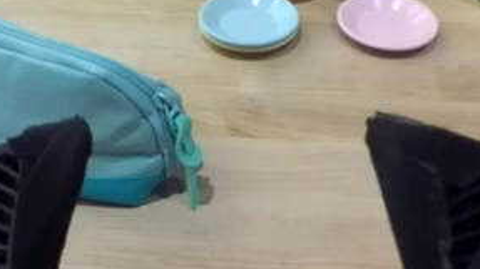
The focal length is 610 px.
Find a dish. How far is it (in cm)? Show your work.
Position in the image: (387, 20)
Edge pixels: (338, 21), (437, 21)
Span in the image = 437 − 338 = 99 px
Actual span ≈ 7.7 cm
Depth = focal length × actual span ÷ span in the image = 610 × 7.7 ÷ 99 = 47.4 cm
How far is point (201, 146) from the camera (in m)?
0.40
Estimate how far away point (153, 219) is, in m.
0.35
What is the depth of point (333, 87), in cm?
43.9
